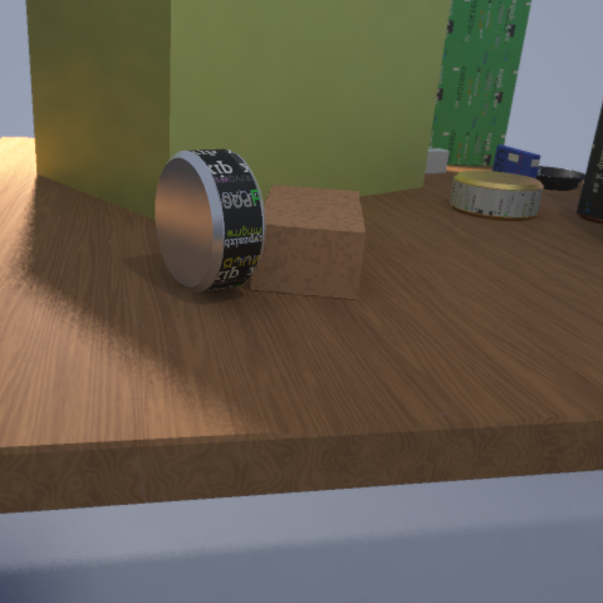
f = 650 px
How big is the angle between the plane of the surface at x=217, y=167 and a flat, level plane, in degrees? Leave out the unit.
31
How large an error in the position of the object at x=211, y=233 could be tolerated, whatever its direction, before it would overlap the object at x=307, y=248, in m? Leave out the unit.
0.004
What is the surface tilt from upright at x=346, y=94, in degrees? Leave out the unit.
0
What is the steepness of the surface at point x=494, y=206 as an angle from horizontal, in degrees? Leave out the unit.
90
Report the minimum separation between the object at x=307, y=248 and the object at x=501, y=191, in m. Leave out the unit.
0.184
